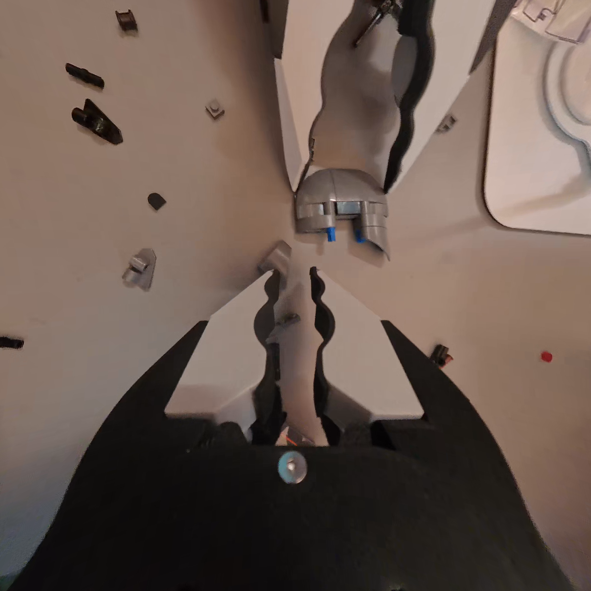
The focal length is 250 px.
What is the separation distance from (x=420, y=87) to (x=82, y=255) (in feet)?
0.656

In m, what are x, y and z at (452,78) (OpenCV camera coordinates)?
(0.074, -0.102, 0.116)

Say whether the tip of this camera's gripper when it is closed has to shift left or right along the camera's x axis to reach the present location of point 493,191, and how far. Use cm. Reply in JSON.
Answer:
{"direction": "right", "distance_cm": 15.2}

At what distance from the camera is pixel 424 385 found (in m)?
0.070

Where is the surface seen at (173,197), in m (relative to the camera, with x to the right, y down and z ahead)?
(-0.074, -0.059, 0.150)

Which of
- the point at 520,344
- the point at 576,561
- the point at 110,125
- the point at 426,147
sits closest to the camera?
the point at 110,125

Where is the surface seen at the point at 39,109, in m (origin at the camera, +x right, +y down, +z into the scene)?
(-0.138, -0.100, 0.133)

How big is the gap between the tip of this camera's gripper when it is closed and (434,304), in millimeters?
116

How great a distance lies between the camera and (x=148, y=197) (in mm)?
144

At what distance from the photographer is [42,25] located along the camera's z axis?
13.1cm

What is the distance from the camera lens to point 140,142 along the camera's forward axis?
144mm

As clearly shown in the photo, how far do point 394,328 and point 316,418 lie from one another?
0.389 ft

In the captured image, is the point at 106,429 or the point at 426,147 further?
the point at 426,147

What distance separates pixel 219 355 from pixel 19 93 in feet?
0.599

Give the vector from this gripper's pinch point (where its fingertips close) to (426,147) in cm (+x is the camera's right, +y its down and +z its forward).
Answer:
(9.5, -9.3, 2.8)

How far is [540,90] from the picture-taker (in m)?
0.192

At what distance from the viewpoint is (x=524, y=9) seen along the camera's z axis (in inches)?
7.09

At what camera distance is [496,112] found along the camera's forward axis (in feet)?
0.610

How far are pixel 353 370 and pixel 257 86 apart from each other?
17.8cm

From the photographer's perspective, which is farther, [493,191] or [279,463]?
[493,191]

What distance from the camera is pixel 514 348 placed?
21.0 cm

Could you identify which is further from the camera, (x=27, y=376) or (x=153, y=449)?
(x=27, y=376)

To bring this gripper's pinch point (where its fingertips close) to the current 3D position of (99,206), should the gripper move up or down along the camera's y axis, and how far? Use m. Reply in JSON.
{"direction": "up", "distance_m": 0.036}

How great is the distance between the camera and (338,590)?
3.6cm

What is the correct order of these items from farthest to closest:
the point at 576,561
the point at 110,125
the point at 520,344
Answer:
the point at 576,561 → the point at 520,344 → the point at 110,125

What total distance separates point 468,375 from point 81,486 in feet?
0.790

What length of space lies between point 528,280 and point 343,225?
0.553 ft
